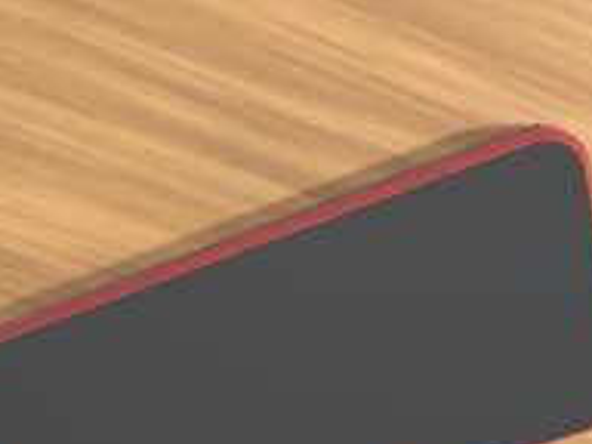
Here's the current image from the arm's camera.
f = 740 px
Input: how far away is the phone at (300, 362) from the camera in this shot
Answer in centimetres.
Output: About 15.9 centimetres
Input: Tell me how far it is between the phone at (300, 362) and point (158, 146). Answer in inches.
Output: About 2.1 inches
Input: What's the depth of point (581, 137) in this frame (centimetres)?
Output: About 15.7 centimetres
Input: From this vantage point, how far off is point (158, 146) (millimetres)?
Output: About 154 millimetres
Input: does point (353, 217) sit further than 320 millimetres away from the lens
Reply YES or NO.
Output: NO
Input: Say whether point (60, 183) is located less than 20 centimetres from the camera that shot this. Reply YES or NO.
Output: YES
